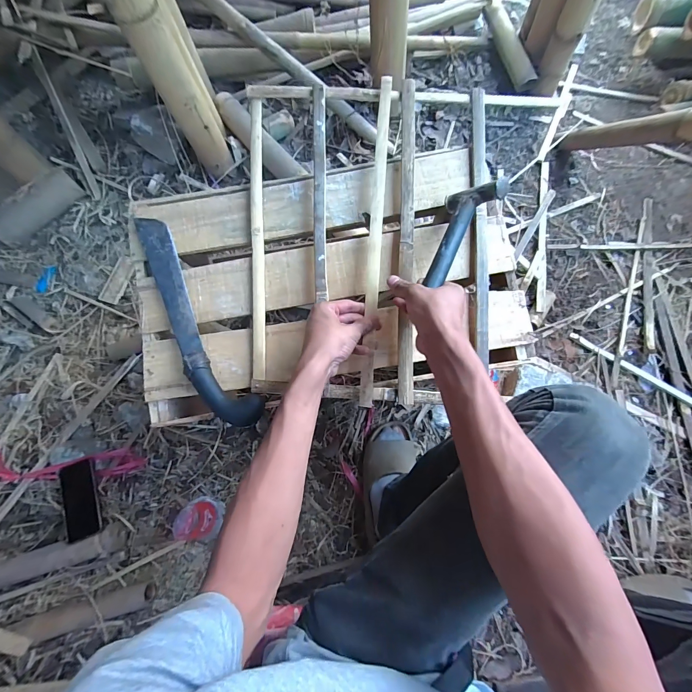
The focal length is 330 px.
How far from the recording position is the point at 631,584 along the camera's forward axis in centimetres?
63.9

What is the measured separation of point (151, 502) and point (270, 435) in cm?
58.4

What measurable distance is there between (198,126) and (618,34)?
1.489 m

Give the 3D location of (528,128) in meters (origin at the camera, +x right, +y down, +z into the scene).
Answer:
(0.559, -0.665, 1.016)

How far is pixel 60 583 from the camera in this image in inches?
27.63

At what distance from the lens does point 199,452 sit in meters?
0.782

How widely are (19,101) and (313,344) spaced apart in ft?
4.403

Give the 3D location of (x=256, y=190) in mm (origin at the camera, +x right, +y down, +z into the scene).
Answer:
(-142, -247, 528)

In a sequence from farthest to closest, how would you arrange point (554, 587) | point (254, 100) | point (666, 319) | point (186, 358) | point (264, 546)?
1. point (666, 319)
2. point (254, 100)
3. point (186, 358)
4. point (264, 546)
5. point (554, 587)

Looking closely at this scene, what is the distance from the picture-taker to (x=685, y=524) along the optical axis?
0.692 meters

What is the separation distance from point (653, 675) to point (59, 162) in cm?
144.8

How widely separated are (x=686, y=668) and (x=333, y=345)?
1.532ft

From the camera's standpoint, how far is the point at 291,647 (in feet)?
1.169

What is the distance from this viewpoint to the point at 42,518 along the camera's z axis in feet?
2.417

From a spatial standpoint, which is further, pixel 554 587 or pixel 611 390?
pixel 611 390

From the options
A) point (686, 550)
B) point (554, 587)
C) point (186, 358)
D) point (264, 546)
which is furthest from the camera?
point (686, 550)

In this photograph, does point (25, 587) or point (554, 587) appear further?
point (25, 587)

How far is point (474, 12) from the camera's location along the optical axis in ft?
3.433

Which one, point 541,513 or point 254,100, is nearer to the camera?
point 541,513

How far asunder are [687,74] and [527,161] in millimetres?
689

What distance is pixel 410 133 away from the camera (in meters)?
0.523

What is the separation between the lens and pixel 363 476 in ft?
2.385

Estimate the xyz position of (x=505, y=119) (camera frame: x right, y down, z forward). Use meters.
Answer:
(0.493, -0.704, 1.030)
